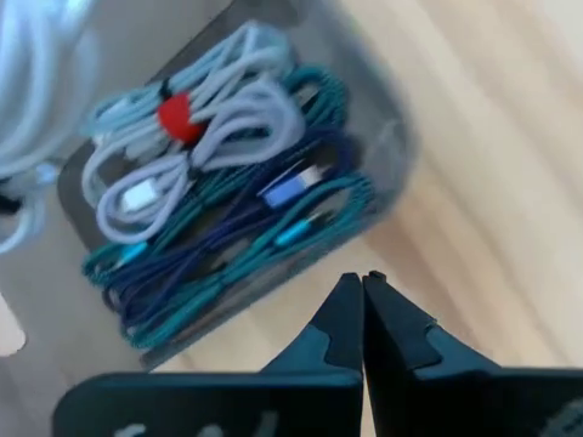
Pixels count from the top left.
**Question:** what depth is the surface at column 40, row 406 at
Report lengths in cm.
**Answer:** 27.5

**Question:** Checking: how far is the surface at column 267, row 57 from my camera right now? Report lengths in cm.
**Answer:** 17.1

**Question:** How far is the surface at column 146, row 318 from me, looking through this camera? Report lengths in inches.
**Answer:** 8.4

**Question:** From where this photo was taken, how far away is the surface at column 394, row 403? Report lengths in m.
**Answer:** 0.069

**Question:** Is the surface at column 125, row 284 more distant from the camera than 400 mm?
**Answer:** no

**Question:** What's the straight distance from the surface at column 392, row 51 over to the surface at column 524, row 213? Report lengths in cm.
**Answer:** 9.5

